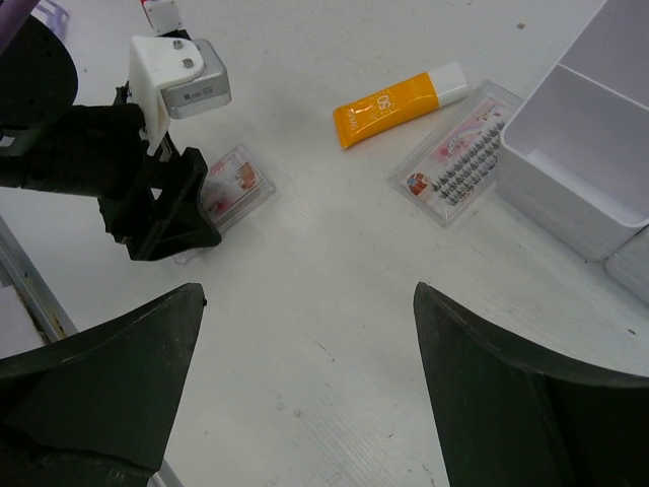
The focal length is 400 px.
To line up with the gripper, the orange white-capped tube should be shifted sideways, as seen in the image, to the left.
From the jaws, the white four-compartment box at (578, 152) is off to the right as seen in the photo.
